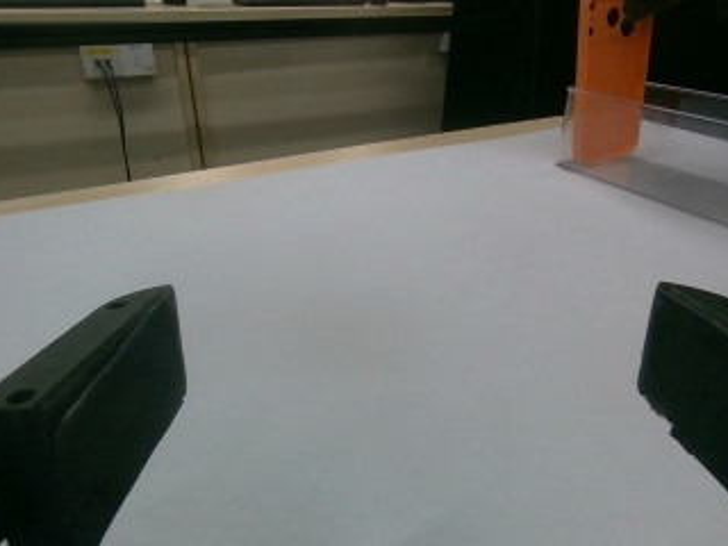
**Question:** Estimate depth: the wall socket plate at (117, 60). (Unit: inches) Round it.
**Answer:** 49 inches.

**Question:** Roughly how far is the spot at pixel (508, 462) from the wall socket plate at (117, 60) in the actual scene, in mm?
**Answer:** 1405 millimetres.

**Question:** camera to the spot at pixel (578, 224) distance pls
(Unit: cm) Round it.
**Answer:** 37 centimetres.

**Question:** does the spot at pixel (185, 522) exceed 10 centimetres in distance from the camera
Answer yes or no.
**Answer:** Yes.

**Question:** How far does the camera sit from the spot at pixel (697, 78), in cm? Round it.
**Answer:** 109 centimetres.

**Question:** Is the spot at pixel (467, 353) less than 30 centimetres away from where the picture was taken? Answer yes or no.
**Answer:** Yes.

